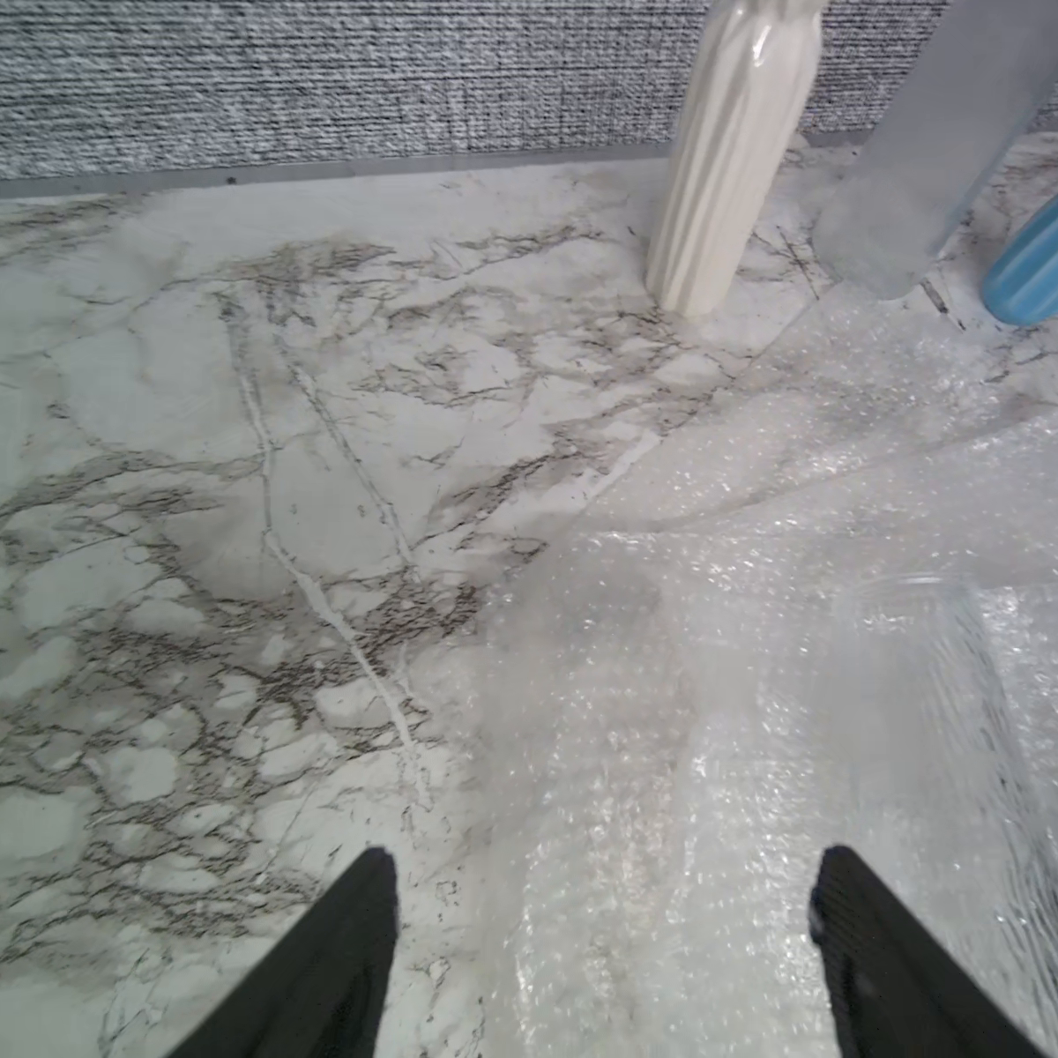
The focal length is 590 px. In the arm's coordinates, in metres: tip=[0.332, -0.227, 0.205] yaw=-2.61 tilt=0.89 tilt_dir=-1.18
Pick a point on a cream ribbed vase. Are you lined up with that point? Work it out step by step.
Cream ribbed vase: at (751, 78)
Where the gripper would land if lowered vertically: (531, 835)
Gap right in the image ≈ 0.081 m
Gap up in the image ≈ 0.295 m
Image right, in the arm's axes = (cos(yaw), sin(yaw)) = (cos(-2.61), sin(-2.61)) = (-0.862, -0.507)
Image up, in the arm's axes = (-sin(yaw), cos(yaw)) = (0.507, -0.862)
Move = gap right * image right + gap up * image up = 0.081 * (-0.862, -0.507) + 0.295 * (0.507, -0.862) = (0.080, -0.295) m
Goal = tip + move = (0.332, -0.227) + (0.080, -0.295) = (0.412, -0.522) m
Distance to move = sqrt(0.080^2 + (-0.295)^2) = 0.306 m
Lined up (within 0.02 m)? 0.306 >= 0.02, so no
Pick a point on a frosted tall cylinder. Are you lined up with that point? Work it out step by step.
Frosted tall cylinder: at (987, 71)
Where the gripper would land if lowered vertically: (531, 835)
Gap right in the image ≈ 0.226 m
Gap up in the image ≈ 0.353 m
Image right, in the arm's axes = (cos(yaw), sin(yaw)) = (cos(-2.61), sin(-2.61)) = (-0.862, -0.507)
Image up, in the arm's axes = (-sin(yaw), cos(yaw)) = (0.507, -0.862)
Move = gap right * image right + gap up * image up = 0.226 * (-0.862, -0.507) + 0.353 * (0.507, -0.862) = (-0.016, -0.419) m
Goal = tip + move = (0.332, -0.227) + (-0.016, -0.419) = (0.316, -0.646) m
Distance to move = sqrt((-0.016)^2 + (-0.419)^2) = 0.419 m
Lined up (within 0.02 m)? 0.419 >= 0.02, so no
